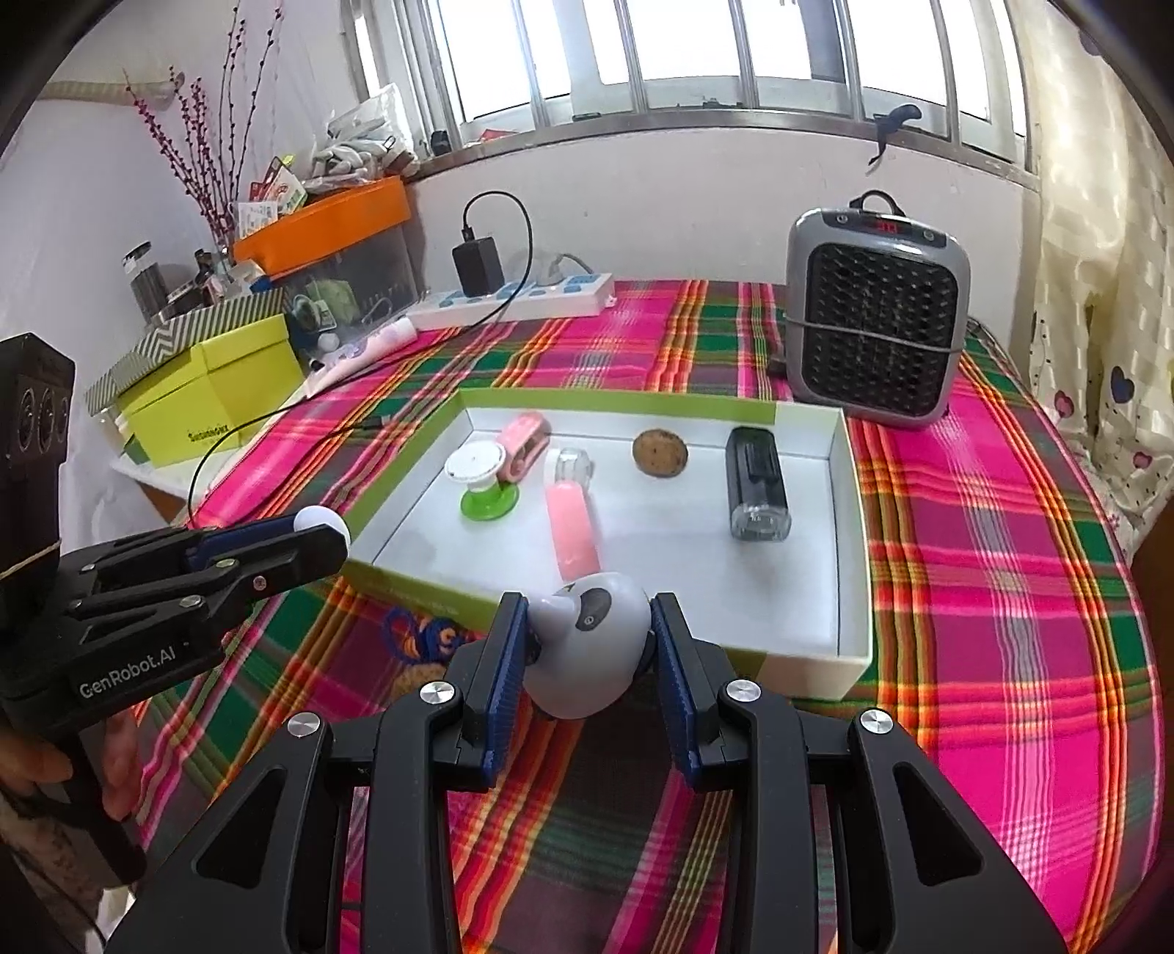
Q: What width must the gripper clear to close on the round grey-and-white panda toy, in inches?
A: roughly 1.1 in
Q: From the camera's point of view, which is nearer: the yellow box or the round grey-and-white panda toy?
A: the round grey-and-white panda toy
